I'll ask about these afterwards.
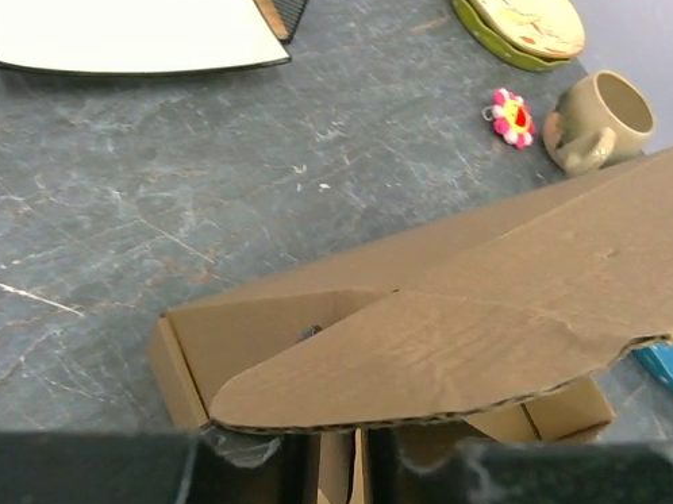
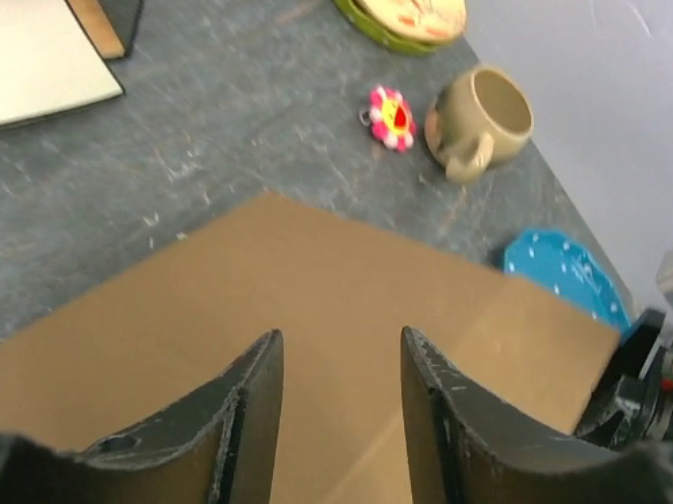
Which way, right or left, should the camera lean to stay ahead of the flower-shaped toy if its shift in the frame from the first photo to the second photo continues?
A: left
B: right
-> A: left
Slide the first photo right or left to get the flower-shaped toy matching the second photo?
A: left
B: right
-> A: left
